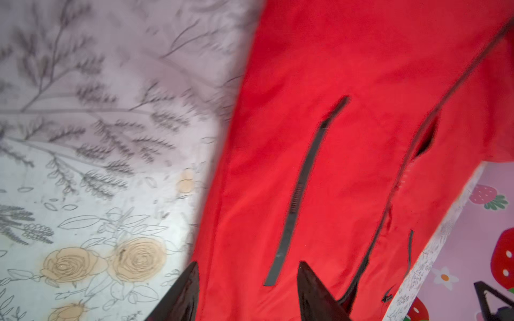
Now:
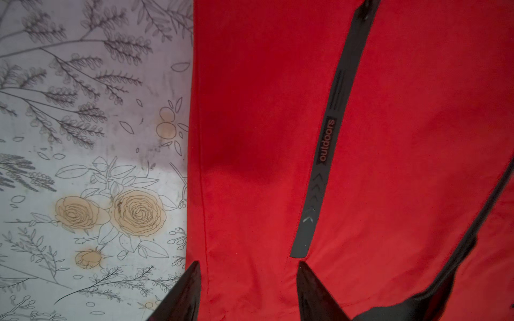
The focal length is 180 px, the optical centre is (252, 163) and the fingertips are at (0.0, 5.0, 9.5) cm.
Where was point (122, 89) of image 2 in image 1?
[155, 152]
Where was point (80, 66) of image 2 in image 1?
[122, 130]
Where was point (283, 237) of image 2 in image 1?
[261, 270]
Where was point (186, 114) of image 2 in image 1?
[205, 175]
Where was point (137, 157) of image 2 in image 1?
[153, 207]
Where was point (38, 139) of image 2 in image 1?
[52, 190]
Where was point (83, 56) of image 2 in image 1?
[128, 122]
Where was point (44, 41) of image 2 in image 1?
[93, 106]
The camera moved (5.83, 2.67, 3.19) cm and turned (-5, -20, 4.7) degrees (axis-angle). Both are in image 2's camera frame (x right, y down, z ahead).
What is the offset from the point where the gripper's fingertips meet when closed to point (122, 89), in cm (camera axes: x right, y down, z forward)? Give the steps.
Match in image 1: (155, 152)
Lens distortion: small
Without the rotation = (155, 152) rotated by (5, 20, -4.7) degrees = (224, 143)
Shift in x = 224 - 122 = 102 px
Pixels from centre = 224 - 252 = -28 px
Depth = (focal length * move right - pixels from centre * move ahead) / shift = (180 * 5.83 - (-28) * 3.19) / 102 = (1049.4 - (-89.32)) / 102 = 1138.72 / 102 = 11.2 cm
Right of the camera: about -8.1 cm
Down from the camera: about -4.3 cm
Offset = (right, down, depth) - fingertips = (-8.1, -4.3, 11.2) - (0.0, 5.0, 9.5) = (-8.1, -9.3, 1.7) cm
Is that point where the fingertips would close? no
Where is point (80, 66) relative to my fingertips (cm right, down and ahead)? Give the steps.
Match in image 1: (122, 130)
Lens distortion: small
Without the rotation = (122, 130) rotated by (5, 20, -4.7) degrees = (197, 127)
Shift in x = 197 - 80 = 117 px
Pixels from centre = 197 - 252 = -55 px
Depth = (focal length * move right - pixels from centre * move ahead) / shift = (180 * 5.83 - (-55) * 3.19) / 117 = (1049.4 - (-175.45)) / 117 = 1224.85 / 117 = 10.5 cm
Right of the camera: about -10.1 cm
Down from the camera: about -5.4 cm
Offset = (right, down, depth) - fingertips = (-10.1, -5.4, 10.5) - (0.0, 5.0, 9.5) = (-10.1, -10.4, 1.0) cm
Is that point where the fingertips would close? no
